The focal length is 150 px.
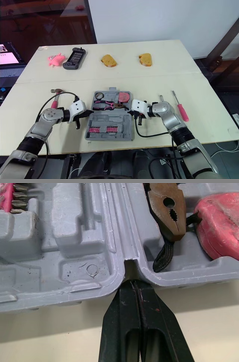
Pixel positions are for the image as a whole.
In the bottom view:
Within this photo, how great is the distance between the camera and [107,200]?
10.5 centimetres

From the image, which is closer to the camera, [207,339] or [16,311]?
[16,311]

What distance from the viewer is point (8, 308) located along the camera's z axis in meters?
0.073

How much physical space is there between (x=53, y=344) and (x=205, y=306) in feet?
0.339

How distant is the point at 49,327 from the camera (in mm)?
91

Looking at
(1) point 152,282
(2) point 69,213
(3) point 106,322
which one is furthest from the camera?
(2) point 69,213

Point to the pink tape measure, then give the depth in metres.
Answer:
(220, 227), 0.100 metres

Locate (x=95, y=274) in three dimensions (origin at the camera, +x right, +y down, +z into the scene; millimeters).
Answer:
(-17, 1, 97)

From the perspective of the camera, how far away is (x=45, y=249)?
10.3 centimetres

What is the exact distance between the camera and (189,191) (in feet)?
0.387

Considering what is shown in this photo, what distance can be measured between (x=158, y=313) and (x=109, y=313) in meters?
0.022

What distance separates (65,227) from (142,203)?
58 millimetres

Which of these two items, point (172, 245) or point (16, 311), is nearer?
point (16, 311)

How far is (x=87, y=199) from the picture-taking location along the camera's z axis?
11.1 centimetres

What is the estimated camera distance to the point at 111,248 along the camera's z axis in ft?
0.301

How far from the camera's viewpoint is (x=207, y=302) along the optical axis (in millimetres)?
101

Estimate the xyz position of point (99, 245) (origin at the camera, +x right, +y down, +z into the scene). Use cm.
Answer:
(-1.4, -1.9, 9.9)

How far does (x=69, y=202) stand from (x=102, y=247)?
42 millimetres
